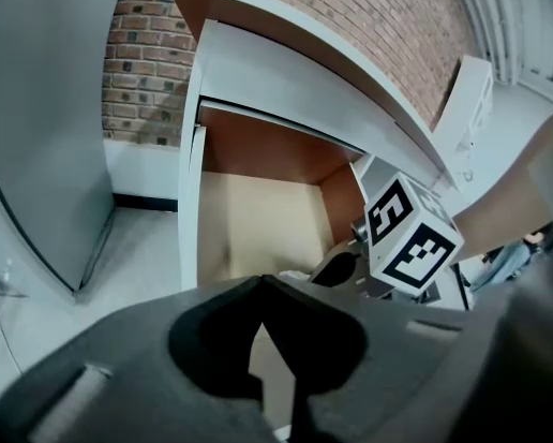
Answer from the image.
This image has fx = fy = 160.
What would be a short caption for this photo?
Gripper facing an open drawer

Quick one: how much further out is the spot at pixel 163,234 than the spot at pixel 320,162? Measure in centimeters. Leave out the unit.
40

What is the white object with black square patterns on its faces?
A cube with fiducial markers

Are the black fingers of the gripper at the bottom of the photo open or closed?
The gripper looks closed, with its fingertips together.

